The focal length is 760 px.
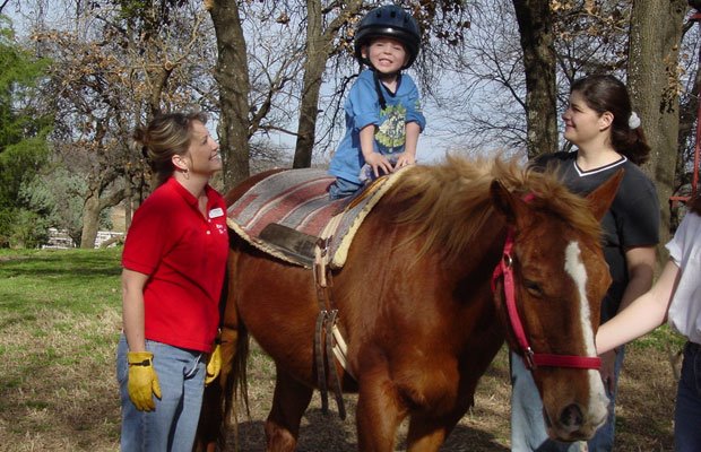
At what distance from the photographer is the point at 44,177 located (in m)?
37.0

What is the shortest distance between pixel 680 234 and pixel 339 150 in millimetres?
2030

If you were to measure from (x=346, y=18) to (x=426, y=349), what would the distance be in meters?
11.5

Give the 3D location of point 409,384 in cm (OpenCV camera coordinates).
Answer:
(23, 62, 299)

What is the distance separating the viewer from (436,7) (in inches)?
493

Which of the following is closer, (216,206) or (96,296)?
(216,206)

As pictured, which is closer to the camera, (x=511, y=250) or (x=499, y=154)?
(x=511, y=250)

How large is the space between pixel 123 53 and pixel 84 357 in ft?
48.7

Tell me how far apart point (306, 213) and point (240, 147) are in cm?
619

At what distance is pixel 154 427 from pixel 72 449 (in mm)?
2219

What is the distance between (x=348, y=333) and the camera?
330cm

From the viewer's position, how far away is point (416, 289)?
3027 mm

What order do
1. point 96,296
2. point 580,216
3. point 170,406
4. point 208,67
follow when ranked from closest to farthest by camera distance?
point 580,216
point 170,406
point 96,296
point 208,67

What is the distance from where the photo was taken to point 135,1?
12578mm

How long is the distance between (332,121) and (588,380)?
1246 cm

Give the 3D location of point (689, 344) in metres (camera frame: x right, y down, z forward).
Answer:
(1.12, 0.39, 2.52)

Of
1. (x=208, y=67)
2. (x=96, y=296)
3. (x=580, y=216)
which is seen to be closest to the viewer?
(x=580, y=216)

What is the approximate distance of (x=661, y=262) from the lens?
886cm

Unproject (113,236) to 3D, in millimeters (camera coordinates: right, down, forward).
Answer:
(-11885, 539, 38312)

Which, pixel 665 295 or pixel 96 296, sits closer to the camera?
pixel 665 295

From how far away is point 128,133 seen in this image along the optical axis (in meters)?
22.8

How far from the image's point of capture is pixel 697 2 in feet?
36.9

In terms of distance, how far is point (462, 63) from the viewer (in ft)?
52.1
